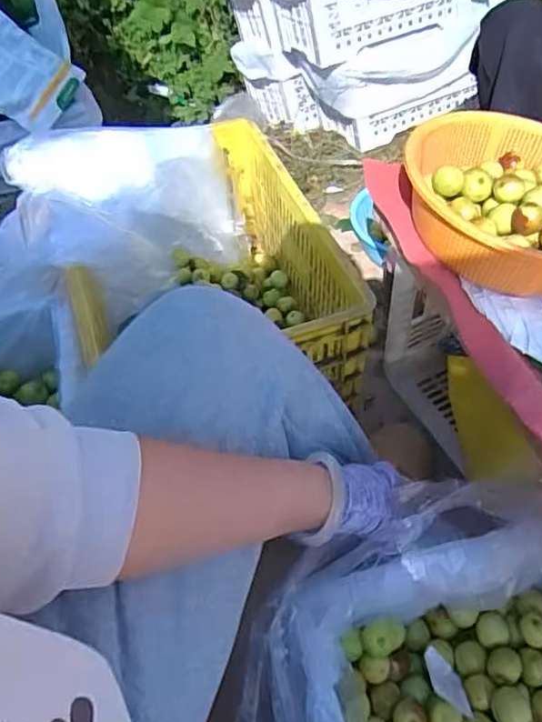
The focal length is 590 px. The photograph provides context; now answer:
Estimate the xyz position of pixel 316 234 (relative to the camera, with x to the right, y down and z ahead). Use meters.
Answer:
(0.070, -0.191, 0.869)

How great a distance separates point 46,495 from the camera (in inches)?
13.59

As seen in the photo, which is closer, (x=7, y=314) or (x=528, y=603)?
(x=528, y=603)

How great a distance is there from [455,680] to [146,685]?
1.121 ft

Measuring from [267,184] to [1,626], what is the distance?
2.991ft

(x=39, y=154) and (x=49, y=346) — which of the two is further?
(x=39, y=154)

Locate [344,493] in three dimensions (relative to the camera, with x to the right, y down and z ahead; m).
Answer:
(0.060, 0.103, 0.473)

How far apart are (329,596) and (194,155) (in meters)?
0.764

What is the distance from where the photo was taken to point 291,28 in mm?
1405

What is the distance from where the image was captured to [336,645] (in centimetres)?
56.1

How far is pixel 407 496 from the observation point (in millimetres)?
581

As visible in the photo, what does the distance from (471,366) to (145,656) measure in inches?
19.85

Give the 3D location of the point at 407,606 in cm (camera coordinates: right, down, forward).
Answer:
(13.7, 24.1, 59.0)

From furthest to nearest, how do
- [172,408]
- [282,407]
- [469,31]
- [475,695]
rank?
[469,31], [475,695], [282,407], [172,408]

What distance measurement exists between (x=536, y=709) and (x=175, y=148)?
0.921 metres

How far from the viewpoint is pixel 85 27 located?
67.53 inches

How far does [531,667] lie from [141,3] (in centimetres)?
177.7

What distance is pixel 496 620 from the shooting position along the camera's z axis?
60.5 cm

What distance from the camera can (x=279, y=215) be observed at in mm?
1014

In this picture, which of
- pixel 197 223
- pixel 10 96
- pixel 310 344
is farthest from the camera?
pixel 10 96

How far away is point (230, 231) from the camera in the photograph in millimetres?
1149

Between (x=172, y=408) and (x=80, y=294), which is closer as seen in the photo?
(x=172, y=408)

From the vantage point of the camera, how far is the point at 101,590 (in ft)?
1.314
